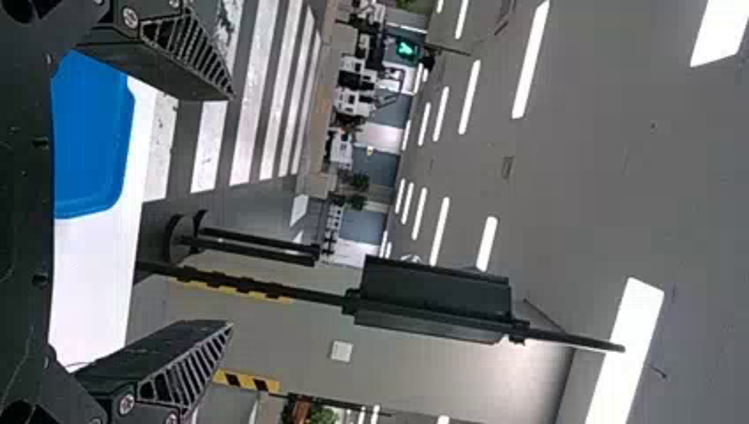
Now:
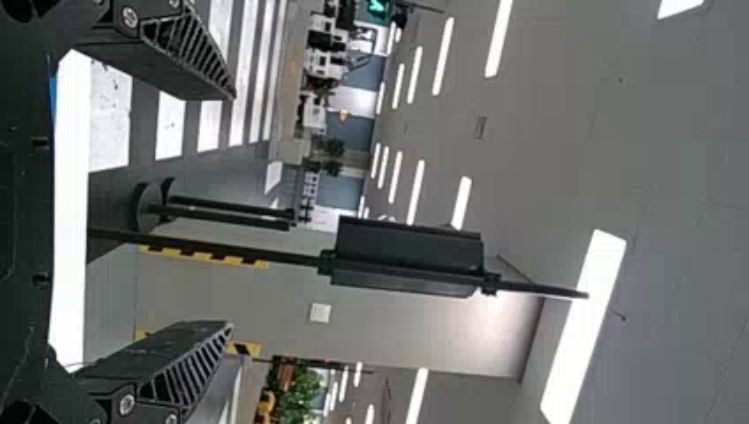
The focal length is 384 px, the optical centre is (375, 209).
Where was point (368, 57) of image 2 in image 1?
[395, 96]
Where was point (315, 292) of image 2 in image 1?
[337, 331]
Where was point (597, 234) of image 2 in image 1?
[632, 283]
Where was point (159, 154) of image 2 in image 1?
[195, 187]
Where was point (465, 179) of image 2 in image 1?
[491, 219]
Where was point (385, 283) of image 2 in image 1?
[410, 326]
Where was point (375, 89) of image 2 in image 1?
[401, 126]
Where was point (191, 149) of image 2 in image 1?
[224, 182]
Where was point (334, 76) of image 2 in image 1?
[362, 114]
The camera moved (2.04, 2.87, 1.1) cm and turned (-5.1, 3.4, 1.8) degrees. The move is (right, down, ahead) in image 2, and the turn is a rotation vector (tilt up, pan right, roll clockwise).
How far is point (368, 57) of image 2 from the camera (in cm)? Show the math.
Match in image 1: (395, 96)
Lens distortion: small
With the camera's turn undone = (395, 96) rotated by (5.1, -3.4, -1.8) degrees = (368, 58)
Disparity in y = 58 − 57 = 1 px, too small to triangulate
Estimated depth ≈ 894.9 cm
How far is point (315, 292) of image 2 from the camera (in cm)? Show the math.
Match in image 1: (337, 331)
Lens distortion: small
With the camera's turn undone = (337, 331) rotated by (5.1, -3.4, -1.8) degrees = (318, 297)
Disparity in y = 297 − 292 = 5 px, too small to triangulate
Estimated depth ≈ 241.5 cm
